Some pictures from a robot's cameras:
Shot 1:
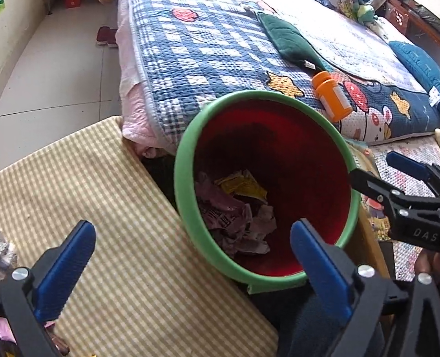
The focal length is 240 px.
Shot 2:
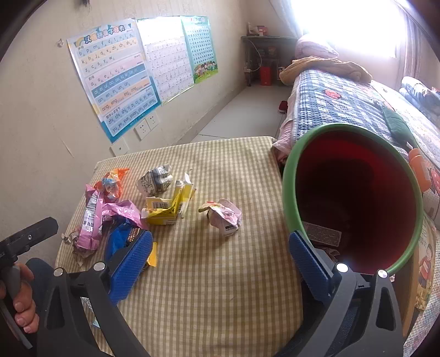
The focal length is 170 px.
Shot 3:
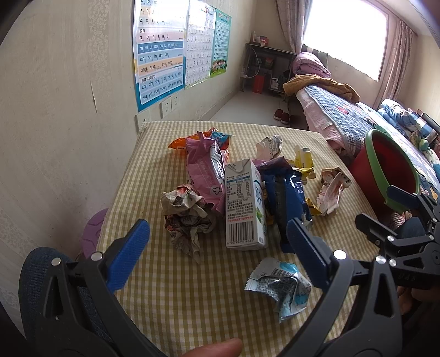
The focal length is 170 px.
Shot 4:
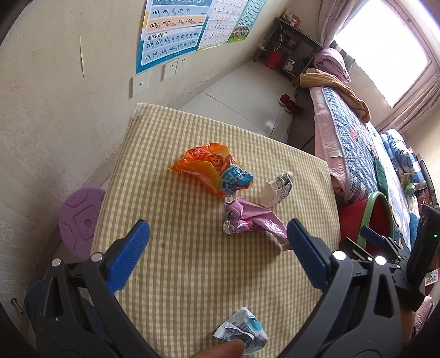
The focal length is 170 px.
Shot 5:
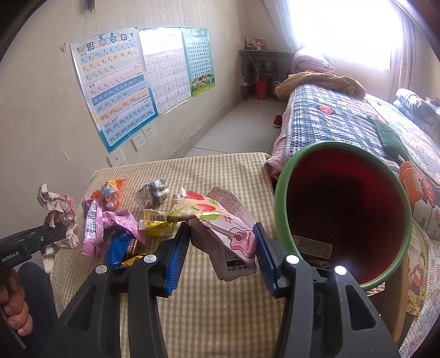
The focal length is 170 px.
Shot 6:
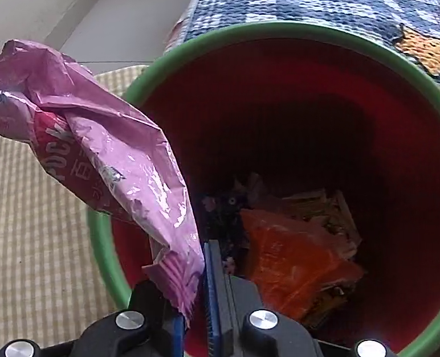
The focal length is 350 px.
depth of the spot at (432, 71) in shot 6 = 322 millimeters.
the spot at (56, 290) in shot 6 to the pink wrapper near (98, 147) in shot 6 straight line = 225 millimeters.
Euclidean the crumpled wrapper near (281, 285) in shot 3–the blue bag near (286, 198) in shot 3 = 112 millimeters.
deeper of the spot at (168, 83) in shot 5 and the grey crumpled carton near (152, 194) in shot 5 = The spot at (168, 83) in shot 5.
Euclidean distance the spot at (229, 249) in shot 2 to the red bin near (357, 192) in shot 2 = 314 millimeters.
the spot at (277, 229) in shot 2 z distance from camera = 254 millimeters.
